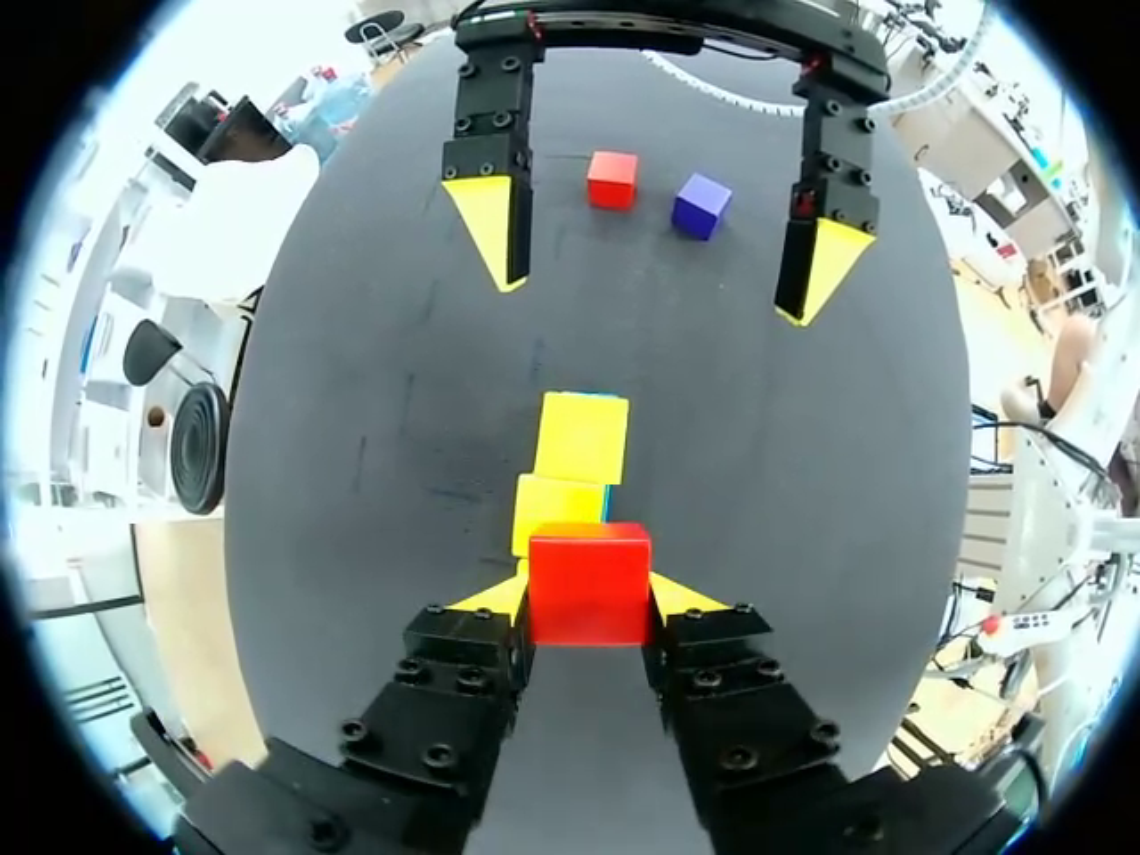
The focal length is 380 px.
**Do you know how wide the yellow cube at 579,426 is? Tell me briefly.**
The width across the yellow cube at 579,426 works out to 3.1 centimeters.

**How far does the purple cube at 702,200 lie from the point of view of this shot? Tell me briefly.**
Seen from the camera, the purple cube at 702,200 lies at a depth of 20.1 centimeters.

